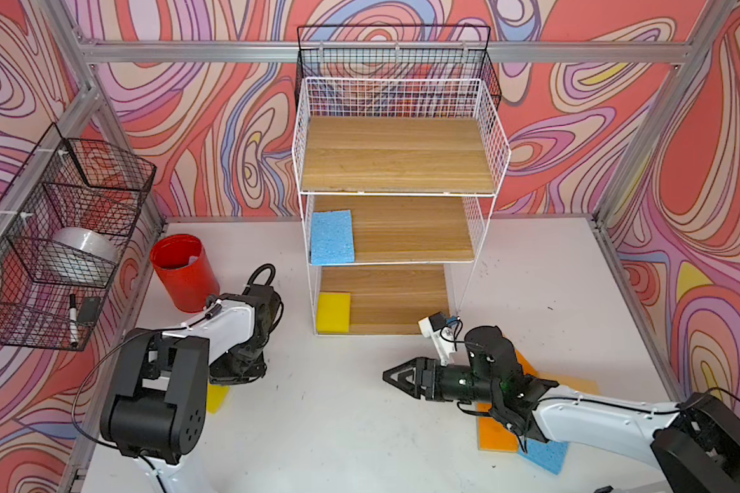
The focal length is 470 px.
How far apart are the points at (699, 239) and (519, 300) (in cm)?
36.6
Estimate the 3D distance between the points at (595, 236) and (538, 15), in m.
0.584
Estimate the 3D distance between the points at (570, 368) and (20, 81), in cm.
115.0
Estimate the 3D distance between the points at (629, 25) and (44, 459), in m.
1.366
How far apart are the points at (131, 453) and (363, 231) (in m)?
0.520
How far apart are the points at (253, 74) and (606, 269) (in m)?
0.942
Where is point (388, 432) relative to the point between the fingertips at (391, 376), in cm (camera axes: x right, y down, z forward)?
-0.3, 11.8, 5.1
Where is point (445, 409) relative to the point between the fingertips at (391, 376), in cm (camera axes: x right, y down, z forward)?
11.1, 8.4, 8.0
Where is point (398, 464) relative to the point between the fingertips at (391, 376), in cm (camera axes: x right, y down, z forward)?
1.4, 16.4, 1.8
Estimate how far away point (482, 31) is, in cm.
92.8
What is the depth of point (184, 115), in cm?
104.6
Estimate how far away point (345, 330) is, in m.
0.984
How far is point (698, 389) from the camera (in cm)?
93.7
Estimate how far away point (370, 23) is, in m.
0.918
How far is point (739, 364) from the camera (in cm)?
82.9
